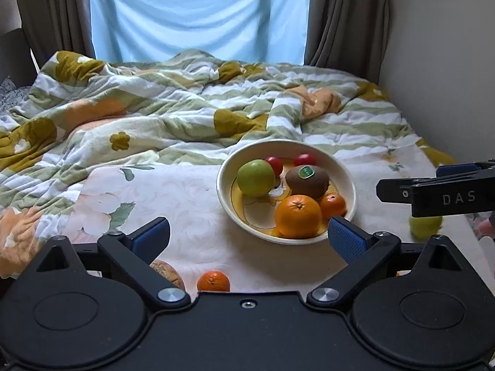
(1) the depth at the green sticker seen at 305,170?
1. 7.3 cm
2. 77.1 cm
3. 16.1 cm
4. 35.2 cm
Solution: 4
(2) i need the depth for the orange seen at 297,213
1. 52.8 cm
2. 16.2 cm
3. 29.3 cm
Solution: 3
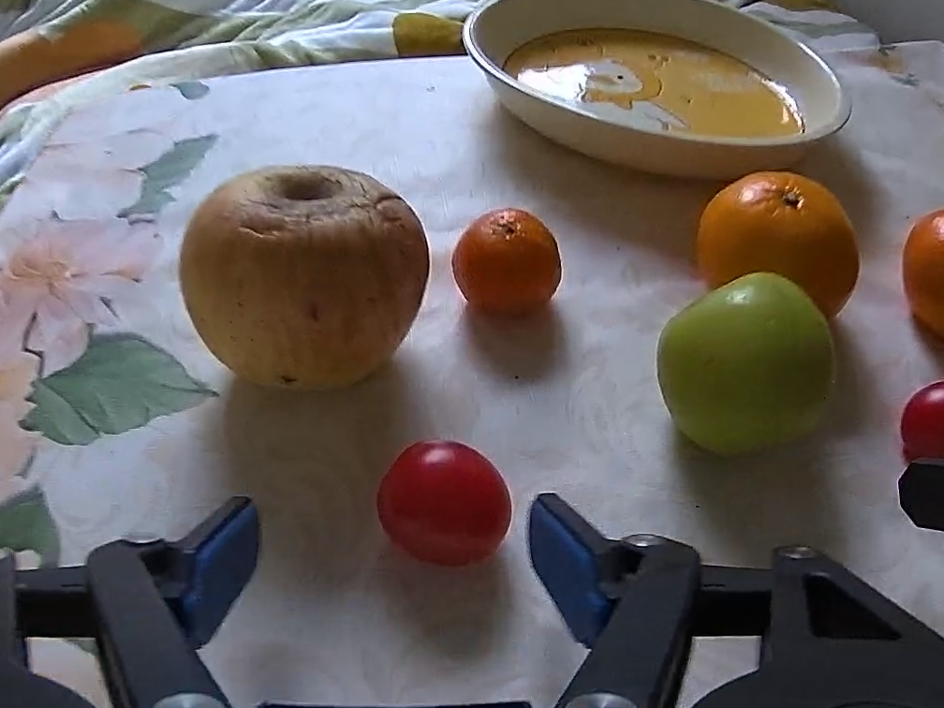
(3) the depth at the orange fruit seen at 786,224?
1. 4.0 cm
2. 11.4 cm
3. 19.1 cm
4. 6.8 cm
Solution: 3
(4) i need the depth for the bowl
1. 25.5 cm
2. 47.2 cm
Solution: 1
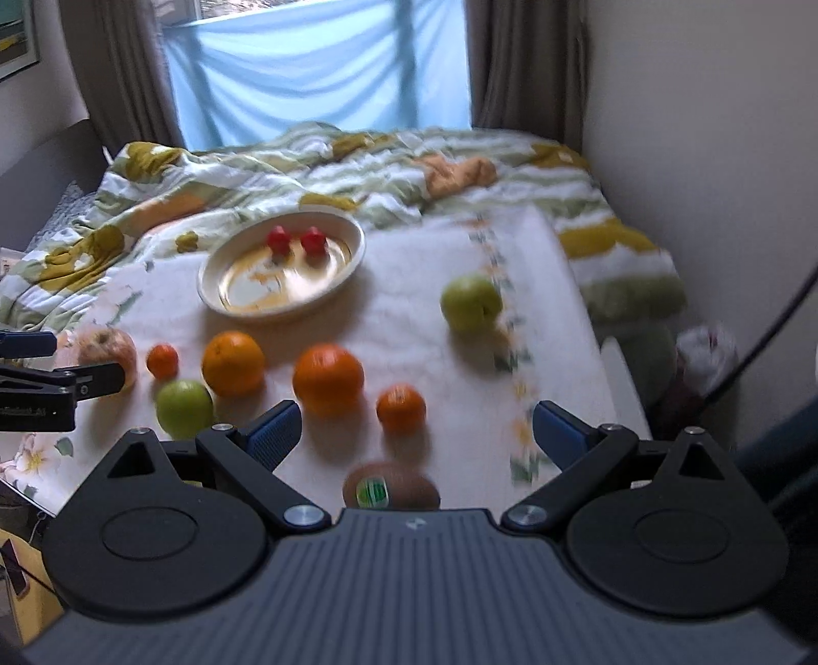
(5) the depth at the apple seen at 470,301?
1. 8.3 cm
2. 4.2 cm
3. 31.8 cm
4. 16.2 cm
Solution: 3
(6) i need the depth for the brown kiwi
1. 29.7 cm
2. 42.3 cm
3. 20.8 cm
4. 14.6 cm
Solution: 3
